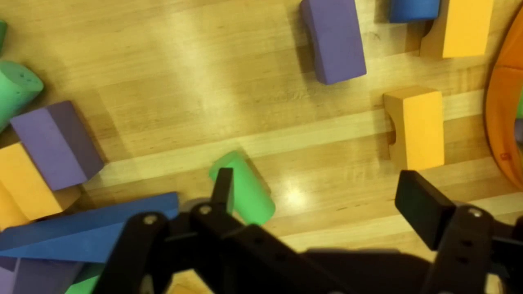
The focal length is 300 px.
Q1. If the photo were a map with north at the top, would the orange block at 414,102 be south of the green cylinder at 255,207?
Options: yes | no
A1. no

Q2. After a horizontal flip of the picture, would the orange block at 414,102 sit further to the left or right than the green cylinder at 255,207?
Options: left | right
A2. left

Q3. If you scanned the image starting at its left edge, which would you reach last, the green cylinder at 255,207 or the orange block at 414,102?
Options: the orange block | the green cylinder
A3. the orange block

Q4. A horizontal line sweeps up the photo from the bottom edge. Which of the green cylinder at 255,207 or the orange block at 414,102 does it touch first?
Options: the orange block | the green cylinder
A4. the green cylinder

